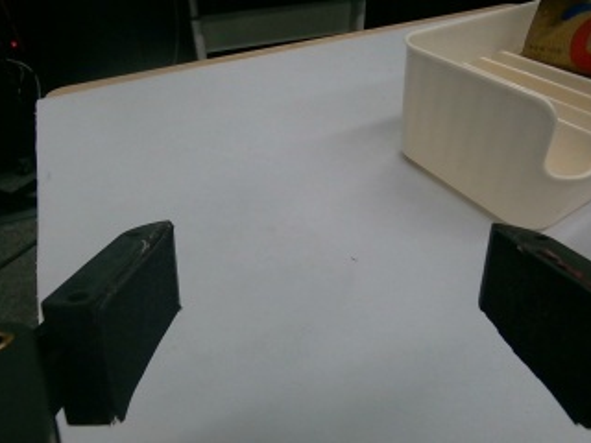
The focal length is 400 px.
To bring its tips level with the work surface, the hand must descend 10 cm.
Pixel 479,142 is 5 cm above the work surface.
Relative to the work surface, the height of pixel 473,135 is 5 cm.
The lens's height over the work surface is 19 cm.
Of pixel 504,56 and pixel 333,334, pixel 504,56 is higher.
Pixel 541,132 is 7 cm above the work surface.
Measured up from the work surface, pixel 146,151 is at 0 cm.
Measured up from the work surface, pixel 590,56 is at 7 cm.
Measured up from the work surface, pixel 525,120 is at 8 cm.
